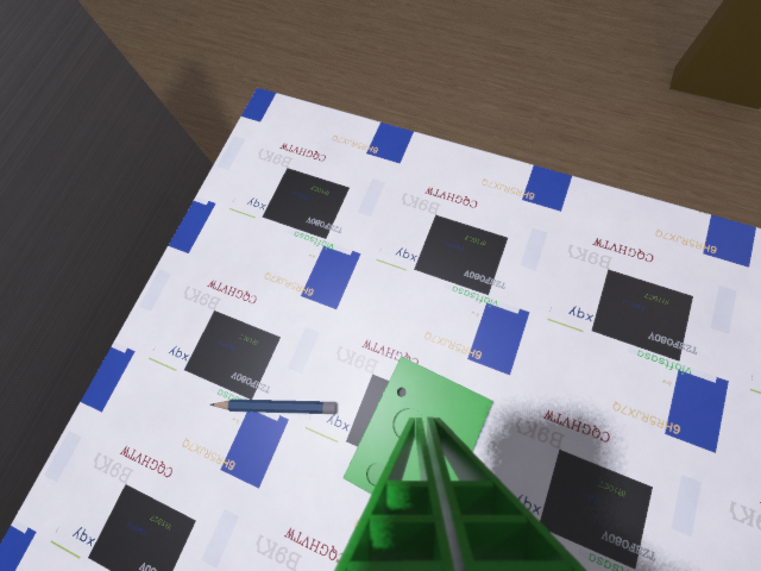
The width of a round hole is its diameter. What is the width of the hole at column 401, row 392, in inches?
0.3 inches
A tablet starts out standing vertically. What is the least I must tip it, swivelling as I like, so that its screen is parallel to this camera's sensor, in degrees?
72°
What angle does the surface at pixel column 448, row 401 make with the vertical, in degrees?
90°
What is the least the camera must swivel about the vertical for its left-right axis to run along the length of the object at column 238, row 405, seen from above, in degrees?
1°
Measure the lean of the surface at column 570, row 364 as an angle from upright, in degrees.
90°
